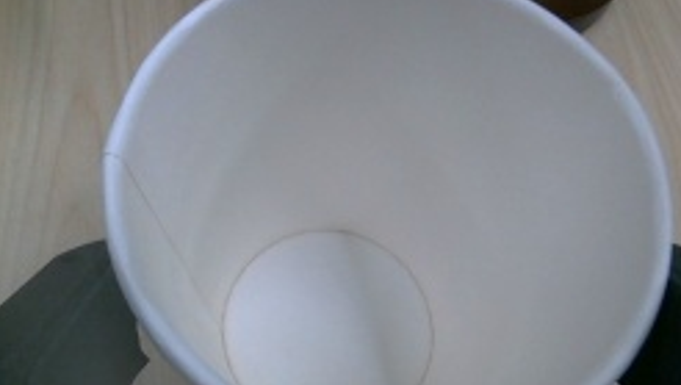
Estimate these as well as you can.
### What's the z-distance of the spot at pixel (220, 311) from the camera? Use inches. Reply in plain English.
From where the picture was taken, the spot at pixel (220, 311) is about 5.9 inches away.

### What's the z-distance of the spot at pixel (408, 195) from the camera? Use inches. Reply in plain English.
From where the picture was taken, the spot at pixel (408, 195) is about 5.3 inches away.

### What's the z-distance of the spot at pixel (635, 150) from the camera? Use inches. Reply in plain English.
From where the picture was taken, the spot at pixel (635, 150) is about 3.4 inches away.

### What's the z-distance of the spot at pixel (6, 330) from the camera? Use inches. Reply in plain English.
From where the picture was taken, the spot at pixel (6, 330) is about 2.5 inches away.

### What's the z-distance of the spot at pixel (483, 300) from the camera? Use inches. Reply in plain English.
From where the picture was taken, the spot at pixel (483, 300) is about 4.6 inches away.

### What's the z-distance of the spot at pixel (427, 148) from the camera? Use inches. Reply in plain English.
From where the picture was taken, the spot at pixel (427, 148) is about 4.7 inches away.

